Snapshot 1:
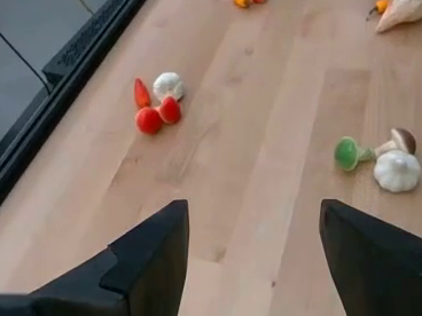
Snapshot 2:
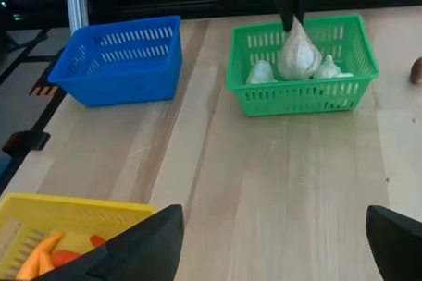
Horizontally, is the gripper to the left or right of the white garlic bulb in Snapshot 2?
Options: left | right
left
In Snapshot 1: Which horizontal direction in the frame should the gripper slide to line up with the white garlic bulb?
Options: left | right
right
